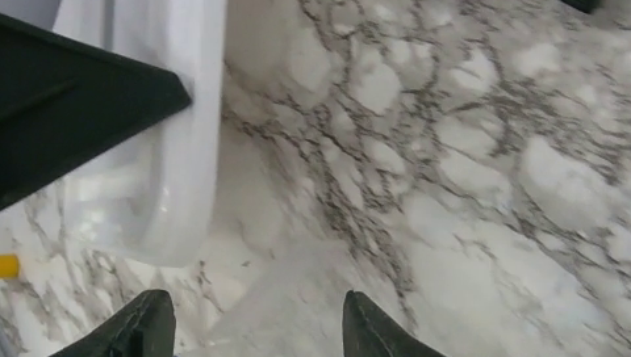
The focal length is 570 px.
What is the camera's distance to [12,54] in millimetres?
168

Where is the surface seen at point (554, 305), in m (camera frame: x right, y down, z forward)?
(0.088, 0.047, 0.213)

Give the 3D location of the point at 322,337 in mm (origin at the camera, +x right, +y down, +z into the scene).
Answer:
(3, 78, 274)

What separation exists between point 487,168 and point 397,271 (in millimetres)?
58

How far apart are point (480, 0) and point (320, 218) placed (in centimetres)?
11.8

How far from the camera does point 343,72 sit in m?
0.276

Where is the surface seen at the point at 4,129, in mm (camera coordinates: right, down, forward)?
(-93, -15, 166)

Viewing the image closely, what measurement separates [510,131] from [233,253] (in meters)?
0.160

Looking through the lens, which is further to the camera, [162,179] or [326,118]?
[326,118]

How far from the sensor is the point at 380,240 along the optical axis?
0.258 metres

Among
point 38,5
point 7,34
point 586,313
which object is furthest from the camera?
point 38,5

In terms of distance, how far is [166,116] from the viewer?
0.645ft

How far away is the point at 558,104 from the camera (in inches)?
8.58

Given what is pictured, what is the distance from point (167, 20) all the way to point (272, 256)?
0.136 meters

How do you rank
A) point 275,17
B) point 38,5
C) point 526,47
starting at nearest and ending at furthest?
point 526,47 → point 275,17 → point 38,5

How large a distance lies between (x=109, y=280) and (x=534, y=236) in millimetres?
287

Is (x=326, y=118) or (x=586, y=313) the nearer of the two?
(x=586, y=313)

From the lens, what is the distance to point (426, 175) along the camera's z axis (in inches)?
9.75

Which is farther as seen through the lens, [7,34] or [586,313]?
[586,313]

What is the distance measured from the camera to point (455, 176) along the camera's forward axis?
23.9 cm

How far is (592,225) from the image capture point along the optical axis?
208 millimetres

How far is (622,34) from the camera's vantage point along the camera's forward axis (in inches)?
8.14
